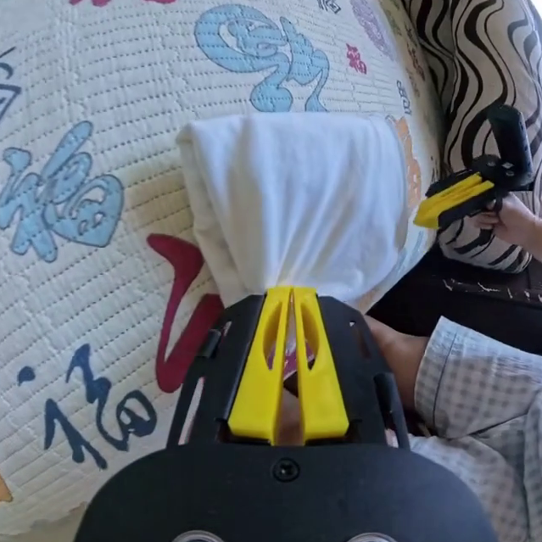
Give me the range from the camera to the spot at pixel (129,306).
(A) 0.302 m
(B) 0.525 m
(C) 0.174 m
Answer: (C)
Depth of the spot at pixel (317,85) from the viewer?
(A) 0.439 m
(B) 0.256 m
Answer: (B)
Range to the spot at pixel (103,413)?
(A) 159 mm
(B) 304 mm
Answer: (A)
